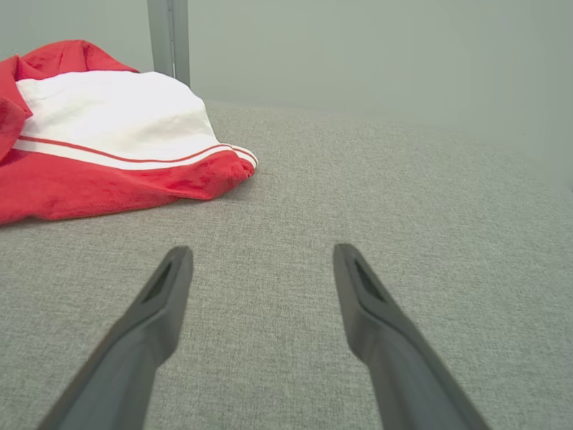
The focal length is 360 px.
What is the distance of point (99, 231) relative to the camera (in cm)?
21.2

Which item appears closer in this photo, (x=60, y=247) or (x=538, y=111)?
(x=60, y=247)

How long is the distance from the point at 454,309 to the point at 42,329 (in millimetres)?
226

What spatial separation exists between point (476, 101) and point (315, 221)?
686 millimetres

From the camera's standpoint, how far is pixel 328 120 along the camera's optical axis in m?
0.422

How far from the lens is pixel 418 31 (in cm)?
69.6

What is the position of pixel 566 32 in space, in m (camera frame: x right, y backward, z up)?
(0.519, -0.701, 0.340)

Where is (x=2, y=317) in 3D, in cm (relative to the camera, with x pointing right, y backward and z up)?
(-14.3, -16.1, -5.2)

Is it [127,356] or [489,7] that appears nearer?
[127,356]

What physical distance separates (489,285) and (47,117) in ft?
1.057

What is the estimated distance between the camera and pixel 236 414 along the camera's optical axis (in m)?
0.152

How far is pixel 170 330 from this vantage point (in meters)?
0.080

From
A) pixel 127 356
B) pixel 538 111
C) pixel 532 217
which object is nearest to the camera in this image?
pixel 127 356

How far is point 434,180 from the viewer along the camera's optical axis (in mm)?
332

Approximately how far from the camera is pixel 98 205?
220 mm

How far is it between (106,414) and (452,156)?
0.394 metres

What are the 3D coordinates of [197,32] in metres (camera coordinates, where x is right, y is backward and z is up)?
(-0.173, -0.686, 0.356)

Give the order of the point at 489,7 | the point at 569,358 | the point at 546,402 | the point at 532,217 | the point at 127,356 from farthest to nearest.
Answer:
the point at 489,7, the point at 532,217, the point at 569,358, the point at 546,402, the point at 127,356

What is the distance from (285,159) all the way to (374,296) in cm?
24.0

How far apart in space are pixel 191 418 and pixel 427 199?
0.243 m

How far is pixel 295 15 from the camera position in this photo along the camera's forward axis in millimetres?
673

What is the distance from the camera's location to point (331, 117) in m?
0.433

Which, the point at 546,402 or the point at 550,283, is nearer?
the point at 546,402
